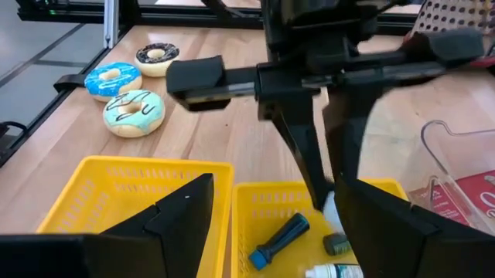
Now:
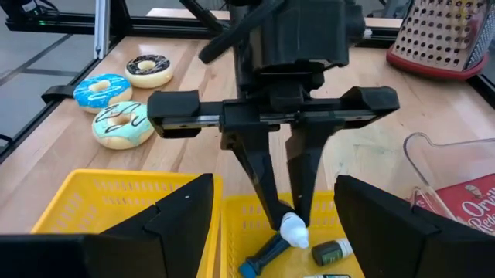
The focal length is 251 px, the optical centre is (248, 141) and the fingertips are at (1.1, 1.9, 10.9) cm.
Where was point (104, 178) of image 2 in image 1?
[115, 165]
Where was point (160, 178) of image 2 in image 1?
[171, 165]
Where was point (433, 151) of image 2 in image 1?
[450, 140]
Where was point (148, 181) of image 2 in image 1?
[159, 168]
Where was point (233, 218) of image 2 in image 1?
[243, 207]
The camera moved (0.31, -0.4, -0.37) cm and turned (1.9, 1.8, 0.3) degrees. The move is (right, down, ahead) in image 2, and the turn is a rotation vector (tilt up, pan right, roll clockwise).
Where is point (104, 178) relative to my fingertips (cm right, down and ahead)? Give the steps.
In image 1: (115, 165)
Lens distortion: small
With the camera's turn undone = (115, 165) rotated by (-1.9, -1.8, -0.3) degrees = (104, 175)
Shift in y = 175 − 178 = -3 px, too small to triangulate
Depth ≈ 24.9 cm
Right of the camera ≈ -14.5 cm
Down from the camera ≈ 3.8 cm
From the fingertips = (right, down, depth) − fingertips = (-14.5, 3.8, 24.9) − (1.1, 1.9, 10.9) = (-15.6, 1.9, 14.0) cm
Would the fingertips close on that exact spot? no
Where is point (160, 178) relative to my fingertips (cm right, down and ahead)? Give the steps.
In image 1: (171, 165)
Lens distortion: small
With the camera's turn undone = (171, 165) rotated by (-1.9, -1.8, -0.3) degrees = (162, 174)
Shift in y = 174 − 178 = -4 px, too small to triangulate
Depth ≈ 24.5 cm
Right of the camera = (x − centre x) × depth ÷ focal length = (160 − 248) × 24.5 ÷ 251 = -8.6 cm
Down from the camera = (y − centre y) × depth ÷ focal length = (178 − 141) × 24.5 ÷ 251 = 3.6 cm
From the fingertips = (right, down, depth) − fingertips = (-8.6, 3.6, 24.5) − (1.1, 1.9, 10.9) = (-9.7, 1.7, 13.6) cm
Would the fingertips close on that exact spot? no
